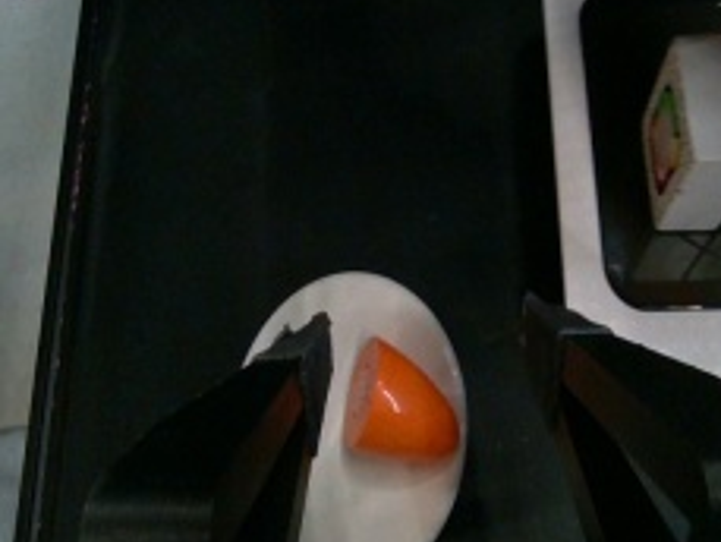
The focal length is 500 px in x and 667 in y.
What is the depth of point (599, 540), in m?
0.10
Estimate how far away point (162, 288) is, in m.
0.24
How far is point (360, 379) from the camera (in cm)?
20.2
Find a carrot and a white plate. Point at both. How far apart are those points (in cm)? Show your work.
Carrot: at (391, 408), depth ≈ 18.6 cm
White plate: at (366, 521), depth ≈ 19.2 cm
Difference across the image ≈ 3.6 cm
Depth difference = 19.2 - 18.6 = 0.6 cm
Total distance = √(difference across the image² + depth difference²) = √(3.6² + 0.6²) = 3.6 cm
